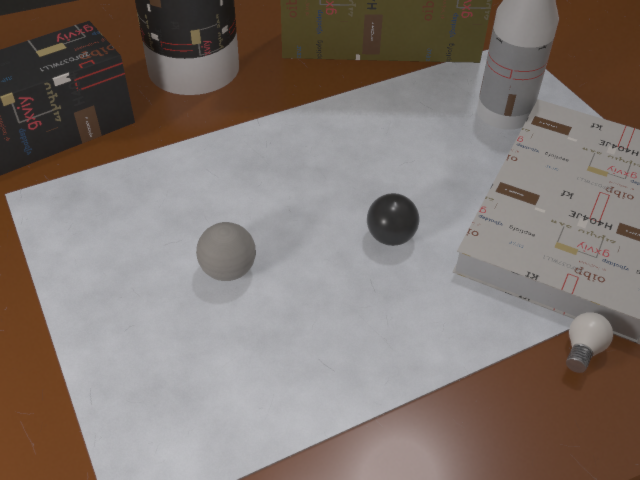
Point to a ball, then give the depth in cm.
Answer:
(393, 219), 56.2 cm

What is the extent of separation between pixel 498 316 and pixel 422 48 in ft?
1.018

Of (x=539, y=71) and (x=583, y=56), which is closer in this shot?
(x=539, y=71)

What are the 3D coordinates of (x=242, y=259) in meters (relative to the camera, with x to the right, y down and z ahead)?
(-0.054, 0.014, 0.540)

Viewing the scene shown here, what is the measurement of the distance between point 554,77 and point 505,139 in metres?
0.111

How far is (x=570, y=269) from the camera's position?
545mm

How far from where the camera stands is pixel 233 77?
73.4 centimetres

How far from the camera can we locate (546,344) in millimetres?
534

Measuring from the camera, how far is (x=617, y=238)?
565 millimetres

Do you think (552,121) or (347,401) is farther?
(552,121)

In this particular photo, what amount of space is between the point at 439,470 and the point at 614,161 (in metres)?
0.304

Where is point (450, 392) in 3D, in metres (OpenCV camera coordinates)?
(0.086, 0.101, 0.507)

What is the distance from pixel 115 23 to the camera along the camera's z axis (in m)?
0.797

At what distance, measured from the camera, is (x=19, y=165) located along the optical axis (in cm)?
64.4

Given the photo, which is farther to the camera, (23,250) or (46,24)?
(46,24)

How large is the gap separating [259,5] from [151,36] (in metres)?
0.180

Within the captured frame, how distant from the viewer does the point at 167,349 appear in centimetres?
52.4

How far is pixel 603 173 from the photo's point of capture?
2.010ft
